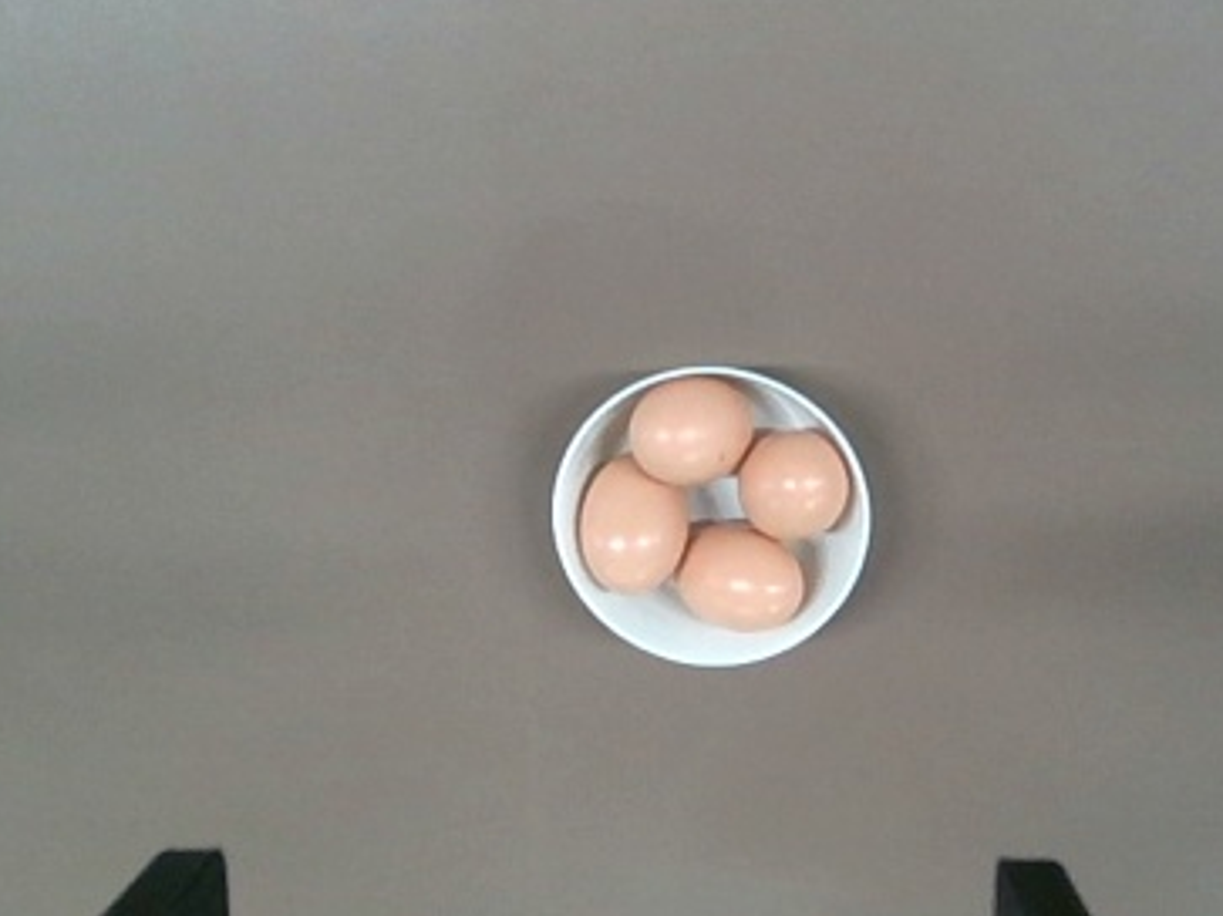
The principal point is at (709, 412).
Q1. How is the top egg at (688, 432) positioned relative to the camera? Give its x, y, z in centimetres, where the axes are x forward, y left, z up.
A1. (47.5, 0.7, -0.7)

